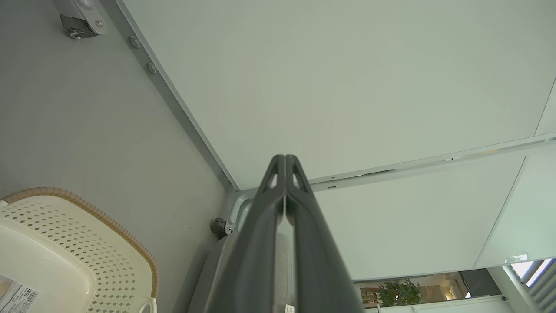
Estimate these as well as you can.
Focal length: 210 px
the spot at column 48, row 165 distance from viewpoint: 37 cm
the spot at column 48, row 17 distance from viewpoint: 40 cm
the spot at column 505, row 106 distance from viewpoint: 60 cm
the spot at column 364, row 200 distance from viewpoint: 90 cm
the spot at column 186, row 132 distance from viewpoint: 77 cm
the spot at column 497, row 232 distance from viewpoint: 96 cm
